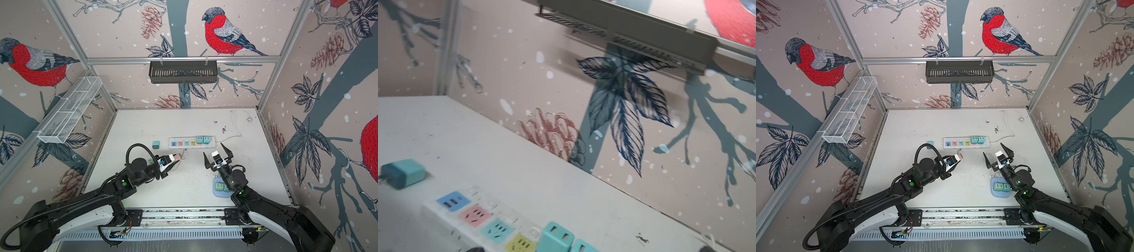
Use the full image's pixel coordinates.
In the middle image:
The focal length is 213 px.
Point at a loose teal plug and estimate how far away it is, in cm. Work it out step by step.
Position in the image: (404, 173)
Opposite edges: (399, 160), (406, 187)
Span in the image = √((406 - 399)² + (187 - 160)²) = 28 px
Real span ≈ 4.5 cm
Depth = focal length · real span / span in the image = 213 · 4.5 / 28 = 34.2 cm
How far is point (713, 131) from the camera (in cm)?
54.9
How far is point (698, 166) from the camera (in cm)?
57.2
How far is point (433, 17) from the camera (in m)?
0.70
